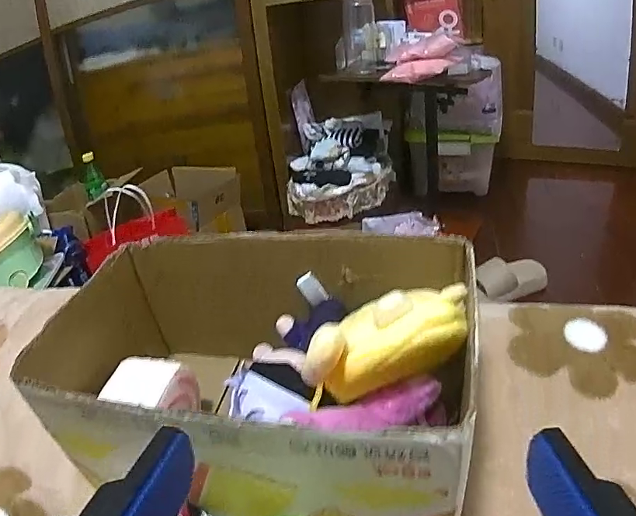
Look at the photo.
I'd like the distance from the camera to the point at (x=91, y=126). Answer in m.
Roughly 1.47 meters

Is the point at (x=220, y=356) farther from the camera than the point at (x=520, y=223)? Reply YES or NO.
NO

Using depth, how far is the point at (x=220, y=356) from the point at (x=230, y=193) in m?
Roughly 0.89 meters

The point at (x=250, y=316) — depth in m?
Roughly 0.34 meters

If you stretched a string from the point at (x=520, y=223) straight to the point at (x=91, y=126), how long would it be in m?
Roughly 1.44 meters

